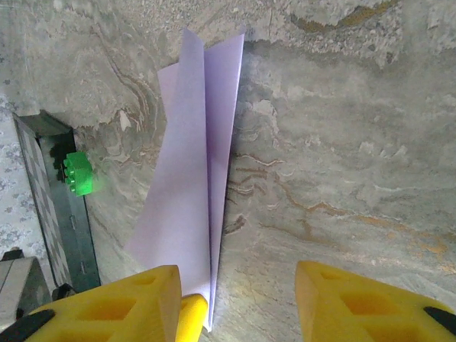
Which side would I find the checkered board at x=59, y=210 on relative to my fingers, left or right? left
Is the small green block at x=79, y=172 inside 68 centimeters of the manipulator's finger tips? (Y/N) Y
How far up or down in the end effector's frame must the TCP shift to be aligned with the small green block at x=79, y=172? 9.2 centimeters down
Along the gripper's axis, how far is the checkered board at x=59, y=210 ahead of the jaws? 27.7 centimeters
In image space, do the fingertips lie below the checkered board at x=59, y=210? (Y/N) Y
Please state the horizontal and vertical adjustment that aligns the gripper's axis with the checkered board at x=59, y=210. 24.3 centimeters left and 16.1 centimeters down
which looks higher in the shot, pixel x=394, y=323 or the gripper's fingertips the gripper's fingertips
